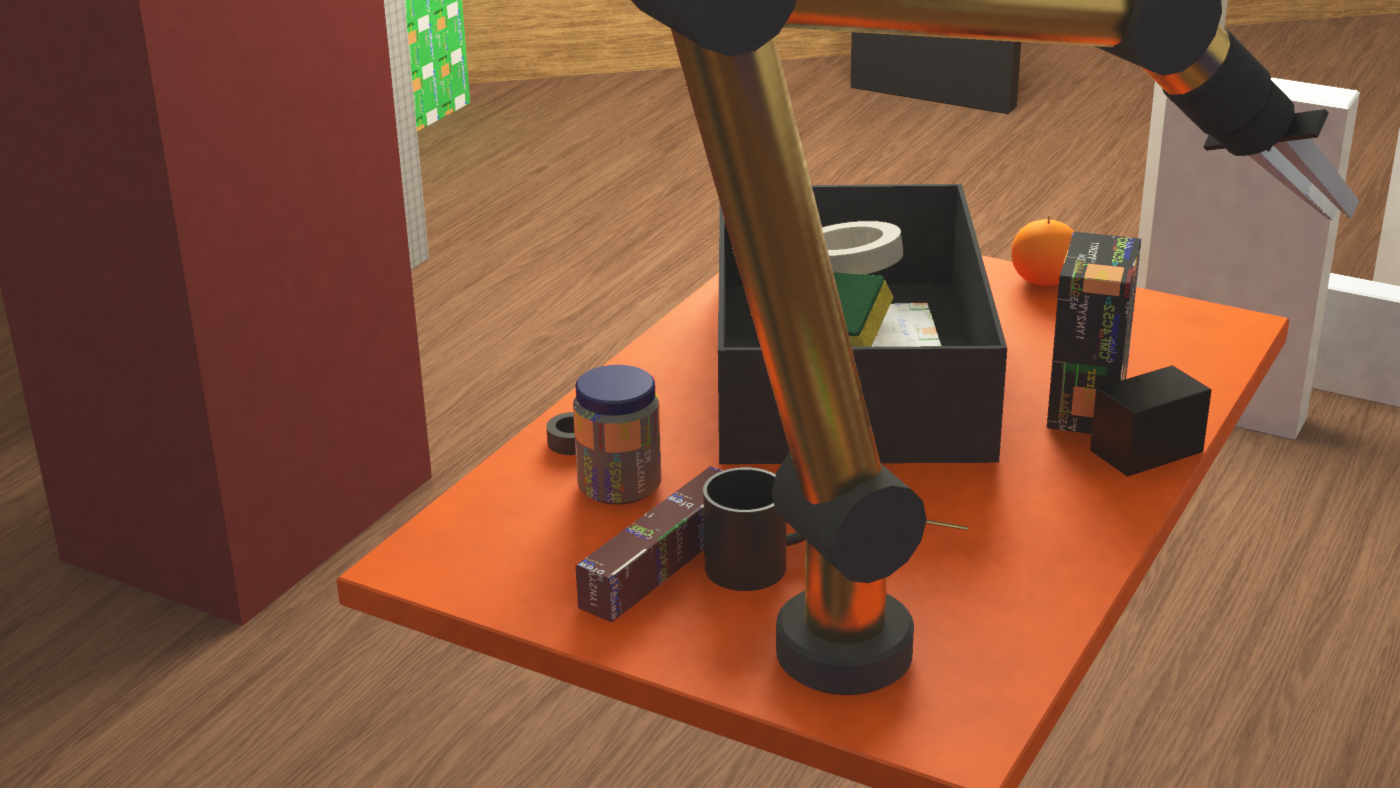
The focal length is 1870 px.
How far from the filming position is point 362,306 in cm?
312.9

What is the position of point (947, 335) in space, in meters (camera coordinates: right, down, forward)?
(0.259, -0.061, 1.954)

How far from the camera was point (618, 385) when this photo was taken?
1652 millimetres

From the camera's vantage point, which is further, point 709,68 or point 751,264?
point 751,264

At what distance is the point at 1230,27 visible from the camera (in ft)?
18.48

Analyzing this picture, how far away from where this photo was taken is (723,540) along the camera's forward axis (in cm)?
154.3

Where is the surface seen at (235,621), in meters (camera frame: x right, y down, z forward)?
(-0.756, 0.370, 3.042)

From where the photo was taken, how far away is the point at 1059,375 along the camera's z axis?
1757 mm

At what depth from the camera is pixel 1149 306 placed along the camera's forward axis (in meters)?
2.01

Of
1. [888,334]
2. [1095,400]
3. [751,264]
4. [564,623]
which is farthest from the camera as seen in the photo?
[888,334]

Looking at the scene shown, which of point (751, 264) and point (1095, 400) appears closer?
point (751, 264)

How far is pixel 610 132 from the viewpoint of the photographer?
4.95m

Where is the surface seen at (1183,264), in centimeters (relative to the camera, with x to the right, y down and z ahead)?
(89.4, -24.0, 345.6)

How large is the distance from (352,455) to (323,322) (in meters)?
0.27

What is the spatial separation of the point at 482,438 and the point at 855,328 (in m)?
1.85

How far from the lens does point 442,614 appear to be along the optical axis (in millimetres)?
1542

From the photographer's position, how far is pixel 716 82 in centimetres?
117.0

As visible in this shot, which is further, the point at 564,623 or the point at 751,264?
the point at 564,623

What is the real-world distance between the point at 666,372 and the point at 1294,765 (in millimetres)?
1328

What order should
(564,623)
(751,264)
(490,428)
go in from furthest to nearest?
(490,428)
(564,623)
(751,264)

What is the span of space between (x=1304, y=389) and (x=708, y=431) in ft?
6.58

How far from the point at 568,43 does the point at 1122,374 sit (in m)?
3.75

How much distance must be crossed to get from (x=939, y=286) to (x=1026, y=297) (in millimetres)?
95
